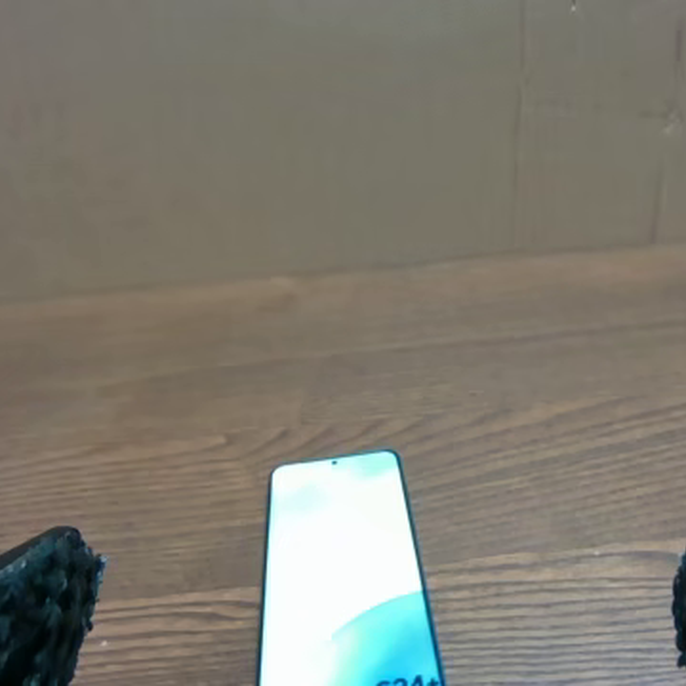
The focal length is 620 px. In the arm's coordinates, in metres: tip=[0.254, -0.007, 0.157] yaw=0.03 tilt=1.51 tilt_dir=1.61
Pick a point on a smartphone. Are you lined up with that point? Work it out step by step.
Smartphone: pixel (347, 629)
Spot straight below the gripper: below the picture
Error right in the picture ≈ -0.028 m
Error up in the picture ≈ 0.104 m
Picture right, in the arm's axes = (cos(yaw), sin(yaw)) = (cos(0.03), sin(0.03)) = (1.000, 0.030)
Picture up, in the arm's axes = (-sin(yaw), cos(yaw)) = (-0.030, 1.000)
Move = error right * picture right + error up * picture up = -0.028 * (1.000, 0.030) + 0.104 * (-0.030, 1.000) = (-0.031, 0.103) m
Target = tip + move = (0.254, -0.007) + (-0.031, 0.103) = (0.223, 0.096) m
Length of the move = sqrt((-0.031)^2 + 0.103^2) = 0.108 m
Lined up (within 0.02 m)? 0.108 >= 0.02, so no
